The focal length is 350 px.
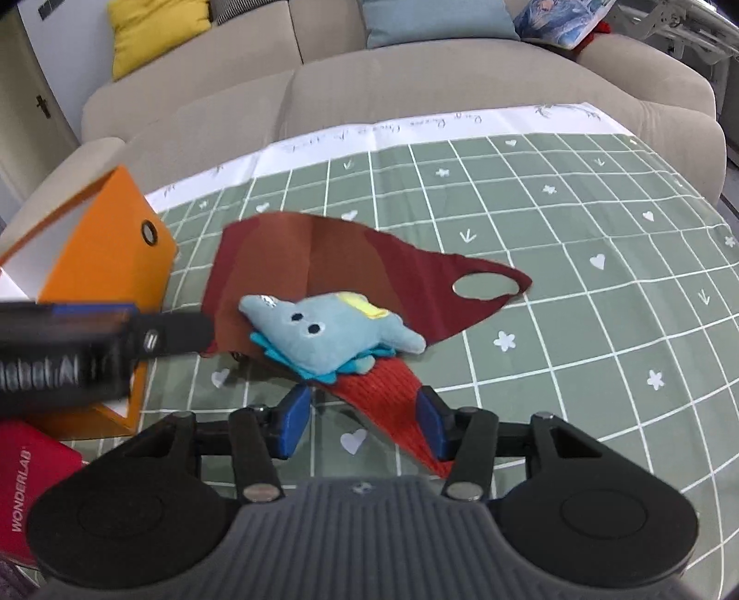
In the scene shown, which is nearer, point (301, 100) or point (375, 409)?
point (375, 409)

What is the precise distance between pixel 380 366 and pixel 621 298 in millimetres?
170

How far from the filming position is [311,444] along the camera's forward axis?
0.178 m

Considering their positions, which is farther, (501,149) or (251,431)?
(501,149)

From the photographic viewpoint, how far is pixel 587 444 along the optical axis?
7.2cm

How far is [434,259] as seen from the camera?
0.771ft

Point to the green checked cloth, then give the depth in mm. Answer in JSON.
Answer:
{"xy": [578, 296], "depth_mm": 197}

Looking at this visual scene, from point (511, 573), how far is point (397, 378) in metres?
0.128

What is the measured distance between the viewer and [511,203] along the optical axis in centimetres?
26.2

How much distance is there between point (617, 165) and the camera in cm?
27.3

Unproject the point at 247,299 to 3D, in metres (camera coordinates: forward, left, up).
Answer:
(0.181, 0.064, 0.006)

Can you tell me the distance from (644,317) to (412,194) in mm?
215

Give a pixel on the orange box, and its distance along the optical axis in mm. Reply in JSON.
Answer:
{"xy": [106, 259], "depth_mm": 207}

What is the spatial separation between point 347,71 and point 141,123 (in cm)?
83.7

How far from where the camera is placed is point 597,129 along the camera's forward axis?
0.325m

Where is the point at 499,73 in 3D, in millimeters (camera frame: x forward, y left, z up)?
(478, -242, 427)

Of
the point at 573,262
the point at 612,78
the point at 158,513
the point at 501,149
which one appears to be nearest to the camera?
the point at 158,513

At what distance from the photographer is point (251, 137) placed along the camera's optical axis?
50.9 centimetres

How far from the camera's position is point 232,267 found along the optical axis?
192 millimetres
